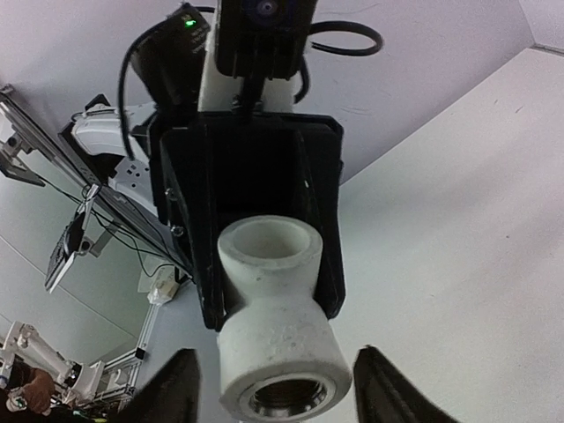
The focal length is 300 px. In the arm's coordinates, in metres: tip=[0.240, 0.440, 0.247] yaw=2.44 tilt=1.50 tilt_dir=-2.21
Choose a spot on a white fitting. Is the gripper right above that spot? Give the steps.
White fitting: at (285, 369)
Going straight down, the gripper lands at: (282, 364)
Gap right in the picture ≈ 0.013 m
Gap up in the picture ≈ -0.012 m
Picture right, in the arm's axes = (cos(yaw), sin(yaw)) = (cos(2.44), sin(2.44)) = (-0.764, 0.645)
Picture up, in the arm's axes = (-sin(yaw), cos(yaw)) = (-0.645, -0.764)
Move = gap right × picture right + gap up × picture up = 0.013 × (-0.764, 0.645) + (-0.012) × (-0.645, -0.764) = (-0.002, 0.018) m
New position = tip + move = (0.240, 0.440) + (-0.002, 0.018) = (0.238, 0.458) m
Length of the move = √((-0.002)² + 0.018²) = 0.018 m
Lined up (within 0.02 m)? 0.018 < 0.02, so yes
